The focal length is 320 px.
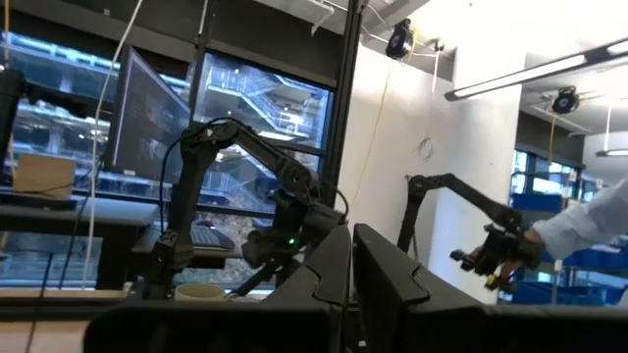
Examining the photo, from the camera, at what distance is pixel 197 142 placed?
680mm

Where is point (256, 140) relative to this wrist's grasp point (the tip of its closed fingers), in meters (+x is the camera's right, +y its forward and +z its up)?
(-0.137, 0.553, 0.101)

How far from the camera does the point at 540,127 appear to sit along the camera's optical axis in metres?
4.414

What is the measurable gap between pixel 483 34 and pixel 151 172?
3275 millimetres

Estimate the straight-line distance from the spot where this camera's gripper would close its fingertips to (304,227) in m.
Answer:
0.511

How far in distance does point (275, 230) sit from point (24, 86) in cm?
89.1

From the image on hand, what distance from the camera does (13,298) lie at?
0.627 metres

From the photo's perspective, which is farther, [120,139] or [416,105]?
[416,105]

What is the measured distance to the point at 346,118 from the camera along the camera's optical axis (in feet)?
2.724

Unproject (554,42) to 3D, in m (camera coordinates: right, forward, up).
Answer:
(2.254, 2.977, 1.304)

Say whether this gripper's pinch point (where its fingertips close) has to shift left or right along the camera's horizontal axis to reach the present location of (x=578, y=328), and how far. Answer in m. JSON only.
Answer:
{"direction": "right", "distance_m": 0.019}

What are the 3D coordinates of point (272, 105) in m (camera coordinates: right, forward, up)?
(-0.484, 3.424, 0.805)

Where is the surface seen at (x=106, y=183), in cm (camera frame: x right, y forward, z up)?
(-164.7, 245.8, -3.0)

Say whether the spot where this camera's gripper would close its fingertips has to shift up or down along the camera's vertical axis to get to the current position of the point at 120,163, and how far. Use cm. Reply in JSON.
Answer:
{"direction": "up", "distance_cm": 6.7}

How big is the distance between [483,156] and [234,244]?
2596mm

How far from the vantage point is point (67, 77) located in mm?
2780

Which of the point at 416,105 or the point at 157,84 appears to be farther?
the point at 416,105

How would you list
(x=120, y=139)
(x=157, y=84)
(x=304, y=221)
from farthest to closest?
(x=157, y=84)
(x=120, y=139)
(x=304, y=221)

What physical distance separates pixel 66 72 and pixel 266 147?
3126 millimetres

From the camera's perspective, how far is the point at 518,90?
3023mm

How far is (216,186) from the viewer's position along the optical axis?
10.620 ft

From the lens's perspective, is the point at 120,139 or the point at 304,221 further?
the point at 120,139

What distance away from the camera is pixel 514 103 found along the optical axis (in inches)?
118.19

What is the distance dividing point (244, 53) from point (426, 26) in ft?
6.127

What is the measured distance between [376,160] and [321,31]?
1572mm

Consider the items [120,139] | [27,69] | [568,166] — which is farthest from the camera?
[568,166]

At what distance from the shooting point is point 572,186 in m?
4.563
